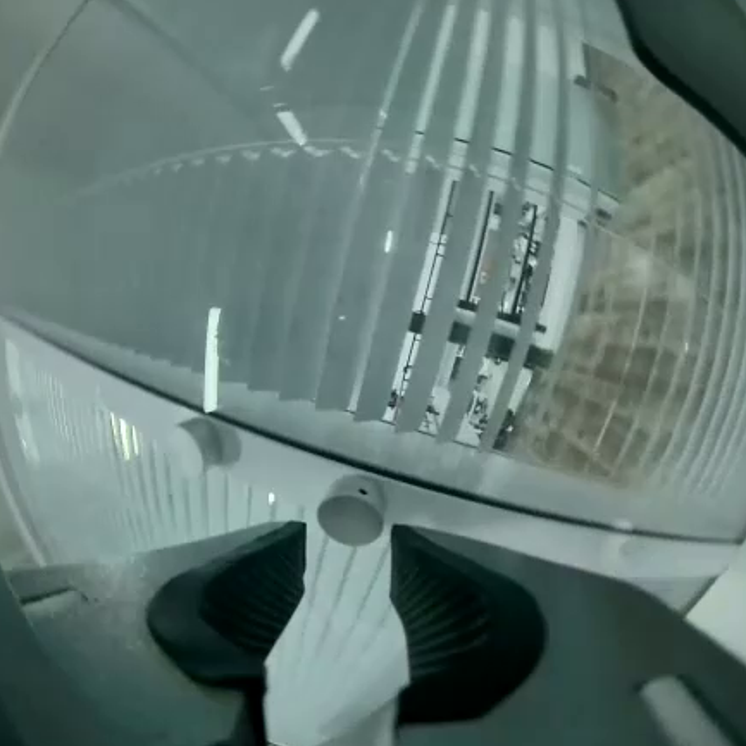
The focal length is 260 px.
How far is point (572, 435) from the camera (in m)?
0.108
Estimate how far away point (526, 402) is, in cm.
11.7
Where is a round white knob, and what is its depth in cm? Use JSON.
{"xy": [354, 512], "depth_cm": 10.2}
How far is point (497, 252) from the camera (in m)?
0.103
